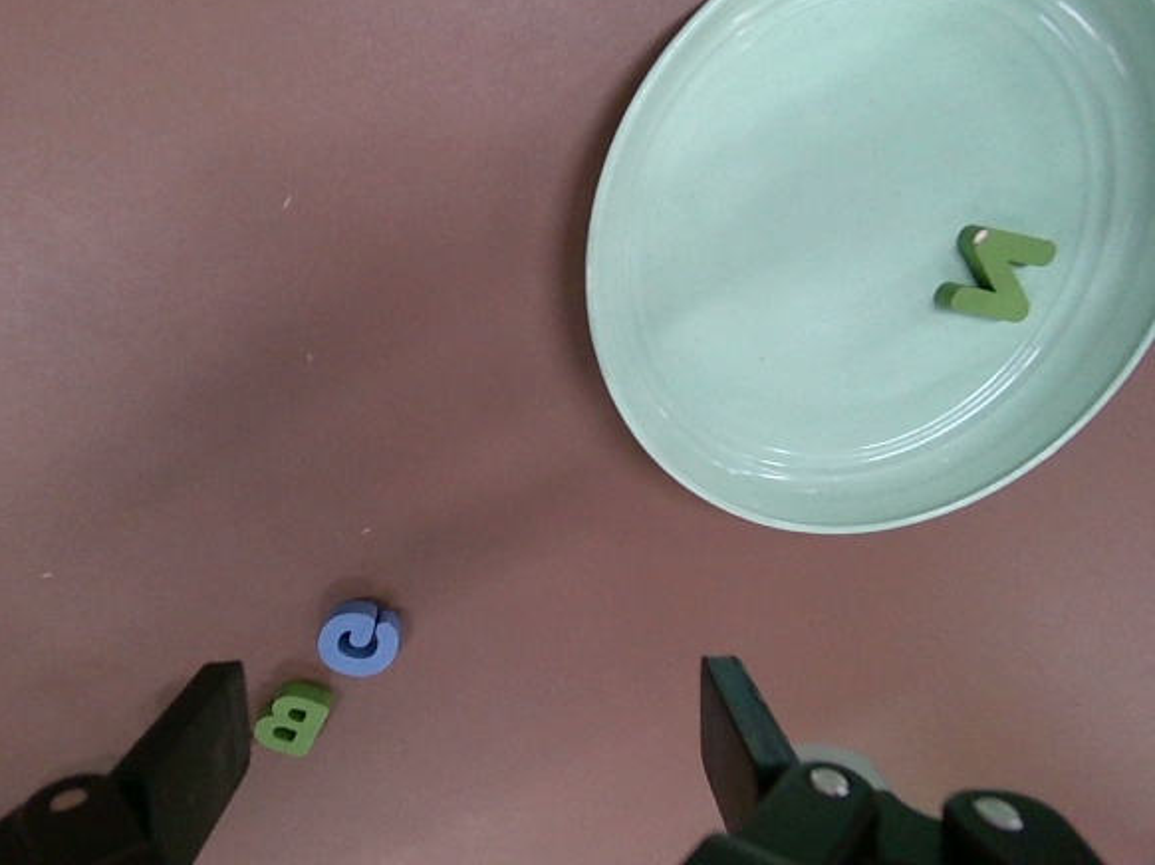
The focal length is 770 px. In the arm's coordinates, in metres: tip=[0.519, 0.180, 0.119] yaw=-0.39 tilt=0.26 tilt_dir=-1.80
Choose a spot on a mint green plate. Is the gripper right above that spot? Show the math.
Mint green plate: at (820, 272)
Going straight down, the gripper lands at: (475, 430)
Offset right in the image ~ 0.121 m
Offset up in the image ~ 0.056 m
Image right, in the arm's axes = (cos(yaw), sin(yaw)) = (cos(-0.39), sin(-0.39)) = (0.925, -0.380)
Image up, in the arm's axes = (-sin(yaw), cos(yaw)) = (0.380, 0.925)
Move = offset right * image right + offset up * image up = 0.121 * (0.925, -0.380) + 0.056 * (0.380, 0.925) = (0.133, 0.006) m
Goal = tip + move = (0.519, 0.180) + (0.133, 0.006) = (0.652, 0.186) m
Length of the move = sqrt(0.133**2 + 0.006**2) = 0.133 m
Lined up (within 0.02 m)? 0.133 >= 0.02, so no
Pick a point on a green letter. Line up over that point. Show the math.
Green letter: at (993, 276)
Going straight down, the gripper lands at: (475, 430)
Offset right in the image ~ 0.179 m
Offset up in the image ~ 0.055 m
Image right, in the arm's axes = (cos(yaw), sin(yaw)) = (cos(-0.39), sin(-0.39)) = (0.925, -0.380)
Image up, in the arm's axes = (-sin(yaw), cos(yaw)) = (0.380, 0.925)
Move = offset right * image right + offset up * image up = 0.179 * (0.925, -0.380) + 0.055 * (0.380, 0.925) = (0.186, -0.017) m
Goal = tip + move = (0.519, 0.180) + (0.186, -0.017) = (0.705, 0.163) m
Length of the move = sqrt(0.186**2 + (-0.017)**2) = 0.187 m
Lined up to begin with (within 0.02 m)? 0.187 >= 0.02, so no
